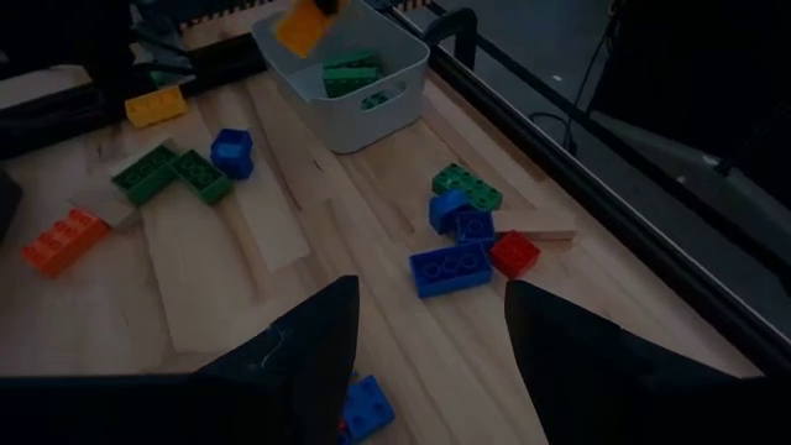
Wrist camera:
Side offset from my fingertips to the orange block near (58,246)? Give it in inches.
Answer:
Close to 13 in to the left.
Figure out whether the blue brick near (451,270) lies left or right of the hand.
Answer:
Going by the photo, right.
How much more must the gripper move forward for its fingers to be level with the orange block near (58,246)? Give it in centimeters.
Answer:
Around 24 cm to go.
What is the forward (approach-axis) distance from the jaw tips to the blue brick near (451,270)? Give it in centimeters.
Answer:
About 21 cm, forward only.
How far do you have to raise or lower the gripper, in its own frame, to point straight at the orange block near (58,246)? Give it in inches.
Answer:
It's 4 in down in the gripper's frame.
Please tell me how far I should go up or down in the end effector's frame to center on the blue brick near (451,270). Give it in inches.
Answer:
Go 4 in down.
